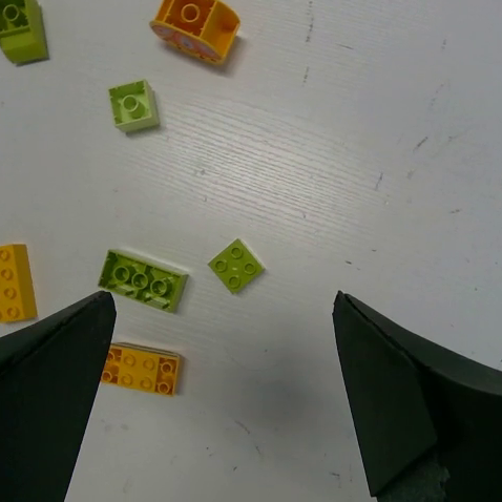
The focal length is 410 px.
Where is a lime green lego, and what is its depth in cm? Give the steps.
Position in the image: (131, 100)
Opposite edges: (129, 83), (138, 129)
Size in the image = √((138 - 129)² + (129 - 83)²) = 47 px
True size ≈ 3.6 cm
Depth = focal length · true size / size in the image = 410 · 3.6 / 47 = 31.4 cm
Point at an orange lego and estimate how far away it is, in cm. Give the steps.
Position in the image: (5, 270)
Opposite edges: (1, 247), (13, 320)
Size in the image = √((13 - 1)² + (320 - 247)²) = 74 px
True size ≈ 6.2 cm
Depth = focal length · true size / size in the image = 410 · 6.2 / 74 = 34.4 cm
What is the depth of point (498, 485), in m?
0.061
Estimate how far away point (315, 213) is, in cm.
33.3
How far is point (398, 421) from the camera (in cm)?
9.1
